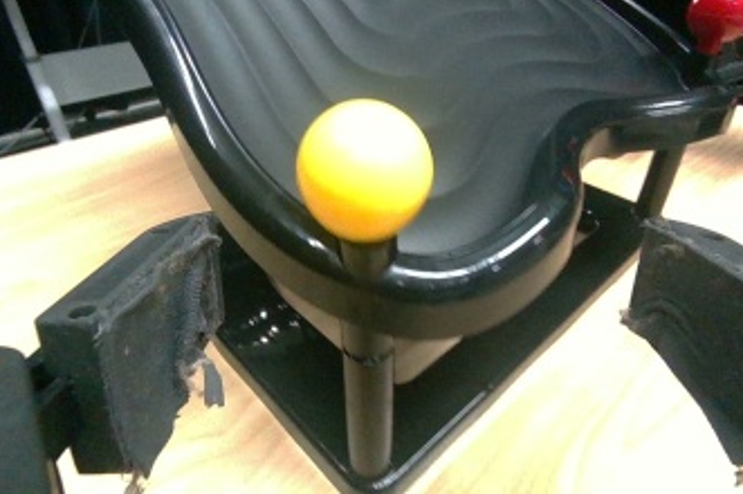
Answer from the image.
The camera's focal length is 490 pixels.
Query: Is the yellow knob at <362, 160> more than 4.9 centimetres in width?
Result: nope
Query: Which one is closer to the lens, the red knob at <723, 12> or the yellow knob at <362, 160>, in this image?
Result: the yellow knob
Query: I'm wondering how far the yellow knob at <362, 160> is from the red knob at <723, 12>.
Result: ~24.3 centimetres
